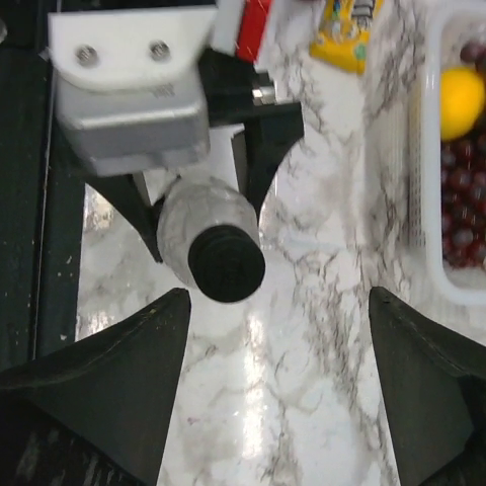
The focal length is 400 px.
Q1. In the frame, are the gripper jaws left or right of the black cap at (225, 258)?
1) left 2) right
A1. 2

Q2. The black cap at (225, 258) doesn't move. Which direction in the frame, up or down, does the yellow packet have to travel to reach it?
1) down 2) up
A2. 1

Q3. In camera-relative terms, what left/right, up/down and forward/back movement carries the yellow packet at (339, 45) to the position of the bottle at (207, 233)?
1) left 82mm, then up 198mm, then back 238mm 2) right 82mm, then down 198mm, then back 238mm 3) left 82mm, then down 198mm, then back 238mm 4) right 82mm, then up 198mm, then back 238mm
A3. 3

